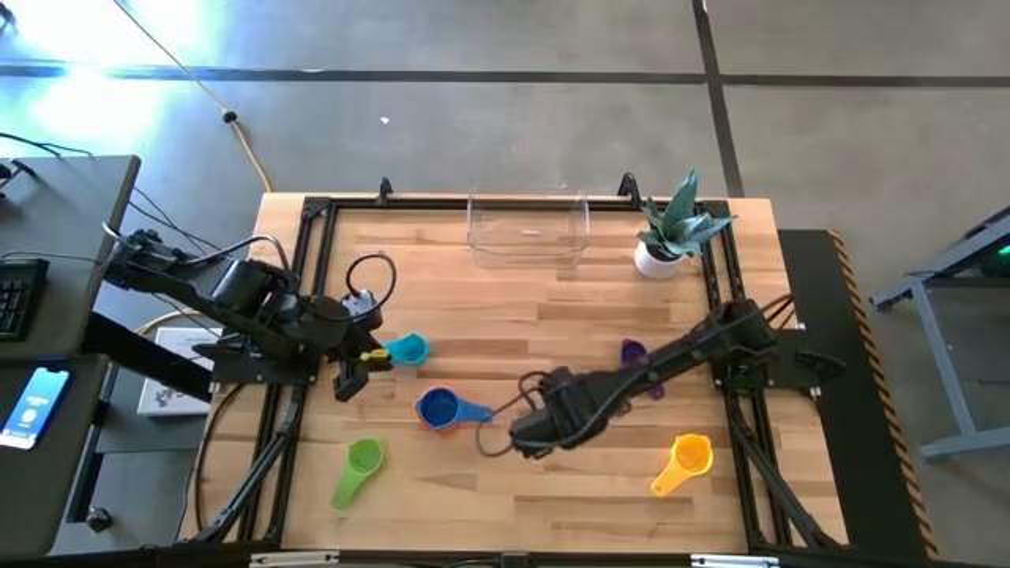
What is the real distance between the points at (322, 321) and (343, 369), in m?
0.110
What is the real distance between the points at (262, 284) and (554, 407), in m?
0.417
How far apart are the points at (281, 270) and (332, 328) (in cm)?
10.9
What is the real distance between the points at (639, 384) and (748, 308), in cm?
19.0
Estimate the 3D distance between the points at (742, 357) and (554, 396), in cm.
25.4
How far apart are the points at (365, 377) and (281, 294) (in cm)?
15.4
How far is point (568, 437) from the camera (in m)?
0.687
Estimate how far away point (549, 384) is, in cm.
81.7
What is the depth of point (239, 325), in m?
0.864
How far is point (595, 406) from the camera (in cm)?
64.3
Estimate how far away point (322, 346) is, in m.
0.703
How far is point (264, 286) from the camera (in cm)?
63.8
